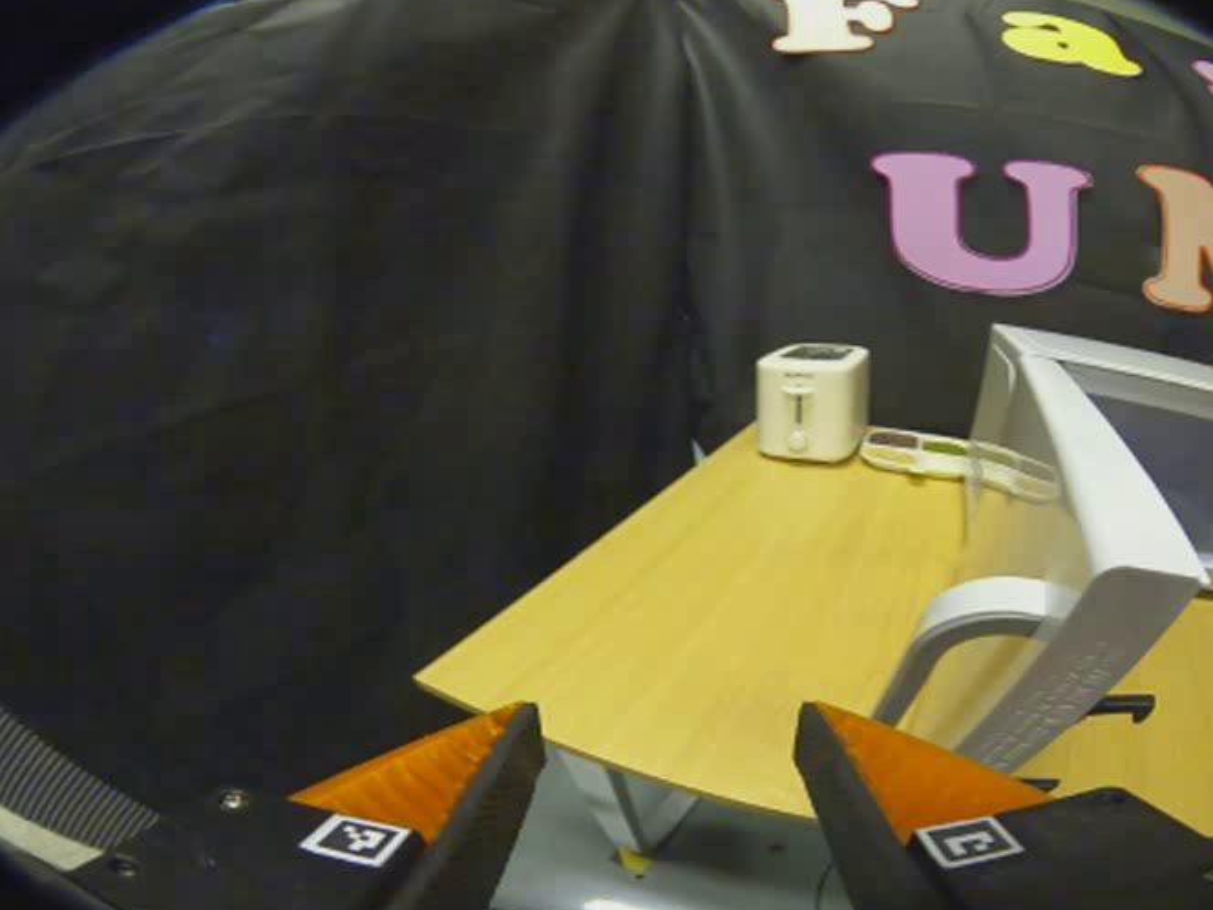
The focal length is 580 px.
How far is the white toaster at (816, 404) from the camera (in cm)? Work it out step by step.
Physical span ~ 15.0 cm
Edges: (755, 402), (869, 406)
Span in the image = sqrt((869 - 755)**2 + (406 - 402)**2) = 114 px
Depth = focal length * physical span / span in the image = 580 * 15.0 / 114 = 76.3 cm
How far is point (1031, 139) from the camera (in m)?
0.549
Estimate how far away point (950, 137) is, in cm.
61.8
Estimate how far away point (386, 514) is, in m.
0.599
